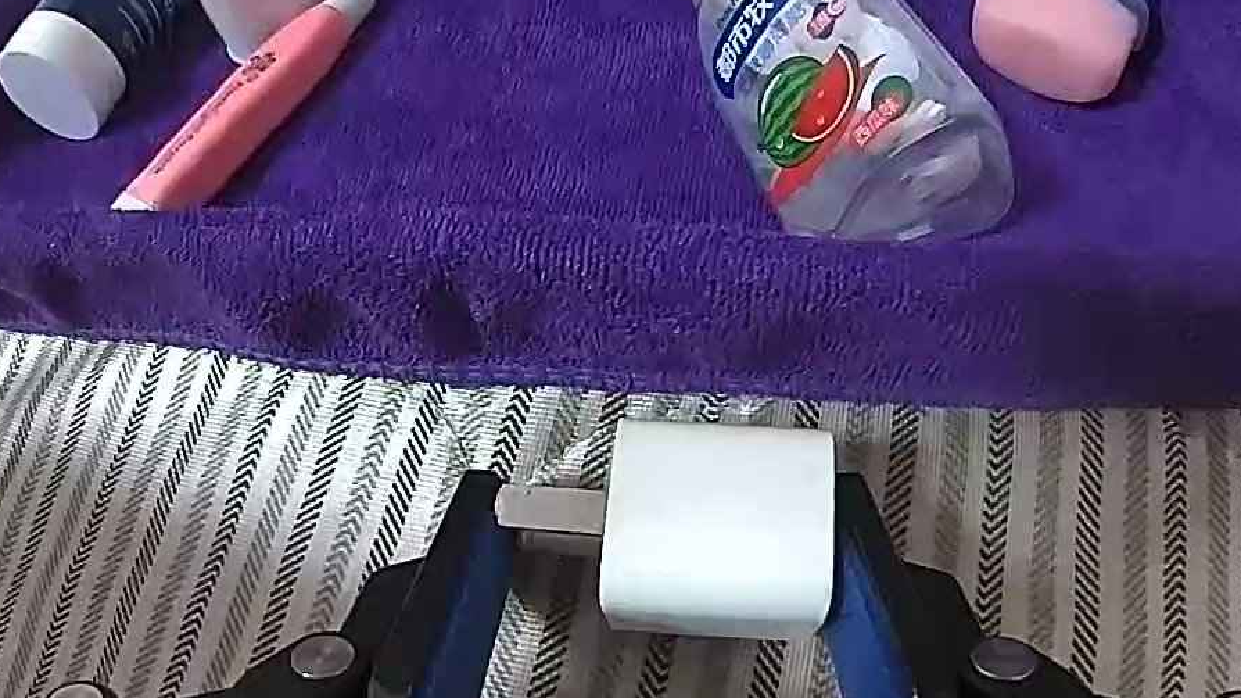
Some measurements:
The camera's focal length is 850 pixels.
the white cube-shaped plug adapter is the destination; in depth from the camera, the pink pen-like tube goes closer
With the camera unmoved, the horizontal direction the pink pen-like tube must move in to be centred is right.
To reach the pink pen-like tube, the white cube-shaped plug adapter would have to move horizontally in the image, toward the left.
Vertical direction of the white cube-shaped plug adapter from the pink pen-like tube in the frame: down
